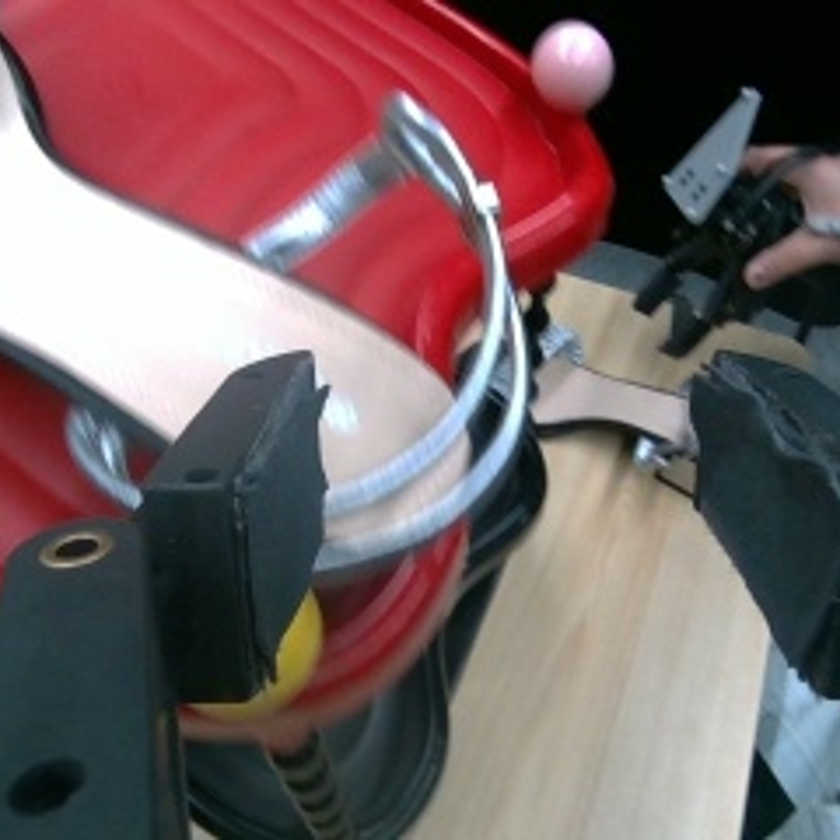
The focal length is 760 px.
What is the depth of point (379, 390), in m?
0.161
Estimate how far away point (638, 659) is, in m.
0.499
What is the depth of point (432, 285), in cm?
23.6
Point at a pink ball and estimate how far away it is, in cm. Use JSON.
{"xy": [568, 54], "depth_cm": 28.4}
